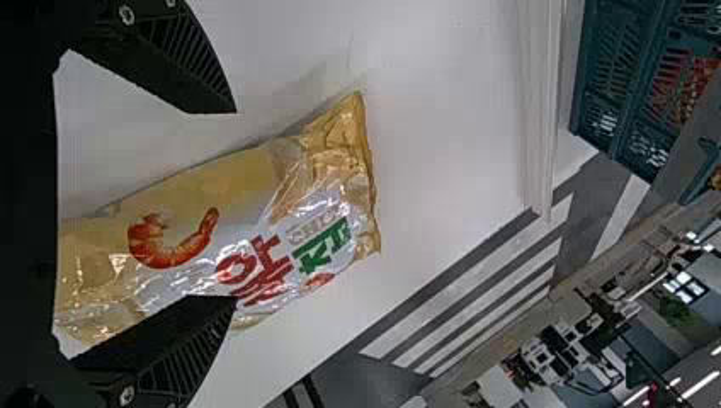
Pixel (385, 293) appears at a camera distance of 56.2 centimeters.
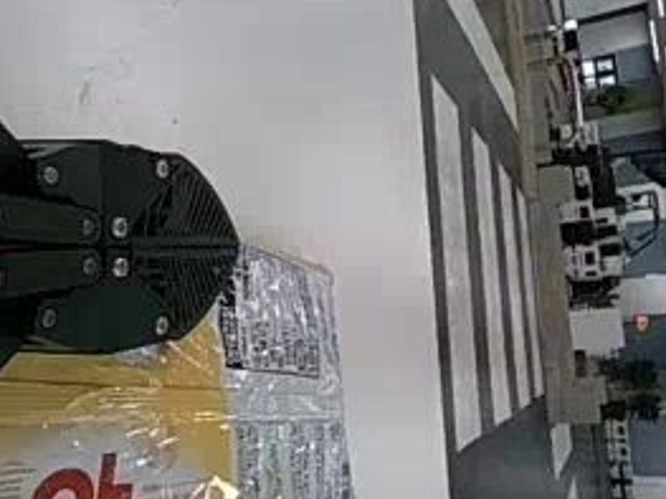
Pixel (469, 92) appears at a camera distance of 429.9 centimeters.
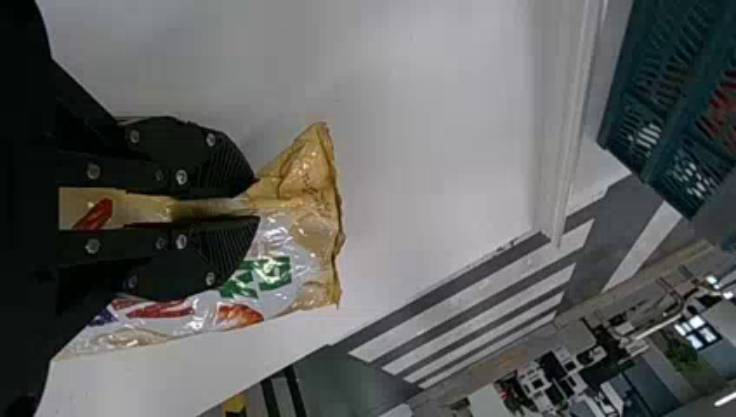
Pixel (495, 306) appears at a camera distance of 377.8 centimeters.
